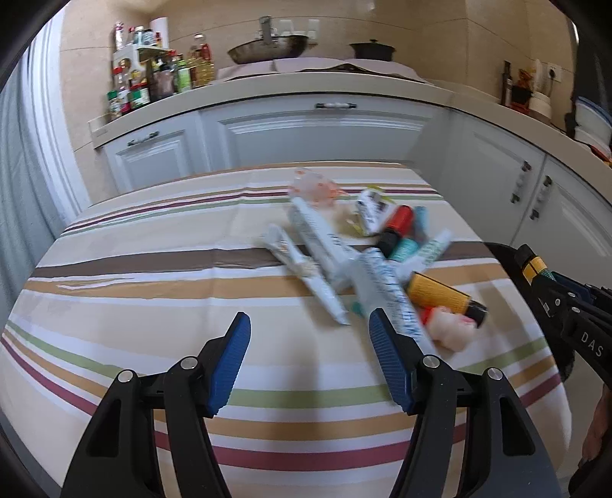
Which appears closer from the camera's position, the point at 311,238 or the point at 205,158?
the point at 311,238

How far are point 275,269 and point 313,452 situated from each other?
14.9cm

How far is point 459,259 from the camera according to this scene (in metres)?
0.205

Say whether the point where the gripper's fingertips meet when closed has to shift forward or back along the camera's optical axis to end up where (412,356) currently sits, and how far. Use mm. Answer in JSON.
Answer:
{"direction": "back", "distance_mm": 52}

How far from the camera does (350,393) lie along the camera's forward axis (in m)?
0.124

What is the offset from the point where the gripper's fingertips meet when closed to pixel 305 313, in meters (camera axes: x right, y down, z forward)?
(-0.002, 0.007, 0.040)

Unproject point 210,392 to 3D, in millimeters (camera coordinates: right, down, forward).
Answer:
(-33, 45, 64)

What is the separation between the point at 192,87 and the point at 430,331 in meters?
1.030

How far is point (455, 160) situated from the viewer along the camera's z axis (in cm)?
63.9

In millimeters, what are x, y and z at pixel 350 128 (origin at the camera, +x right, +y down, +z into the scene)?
(123, -382, 617)

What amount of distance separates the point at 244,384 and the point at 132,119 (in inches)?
30.43

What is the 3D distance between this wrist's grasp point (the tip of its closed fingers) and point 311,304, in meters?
0.046

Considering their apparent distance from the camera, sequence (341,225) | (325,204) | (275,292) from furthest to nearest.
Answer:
1. (325,204)
2. (341,225)
3. (275,292)

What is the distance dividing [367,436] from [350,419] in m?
0.016

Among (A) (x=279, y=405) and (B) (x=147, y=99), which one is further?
(B) (x=147, y=99)

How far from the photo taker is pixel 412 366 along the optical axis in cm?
7.3

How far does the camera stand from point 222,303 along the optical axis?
6.99 inches

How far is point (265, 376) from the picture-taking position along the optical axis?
13.4 cm

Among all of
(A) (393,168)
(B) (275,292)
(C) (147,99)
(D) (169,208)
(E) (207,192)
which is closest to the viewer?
(B) (275,292)

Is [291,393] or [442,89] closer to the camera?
[291,393]

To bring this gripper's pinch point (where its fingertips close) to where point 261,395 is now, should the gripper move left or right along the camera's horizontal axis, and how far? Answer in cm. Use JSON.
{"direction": "left", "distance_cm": 2.9}

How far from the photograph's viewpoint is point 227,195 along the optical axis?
1.041 feet

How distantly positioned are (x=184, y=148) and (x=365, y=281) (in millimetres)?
683

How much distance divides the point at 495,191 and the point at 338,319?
0.647m

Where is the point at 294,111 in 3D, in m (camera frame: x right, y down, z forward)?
(-0.040, -0.407, 0.565)

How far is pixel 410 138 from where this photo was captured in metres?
0.646

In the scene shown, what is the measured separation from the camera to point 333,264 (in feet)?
0.613
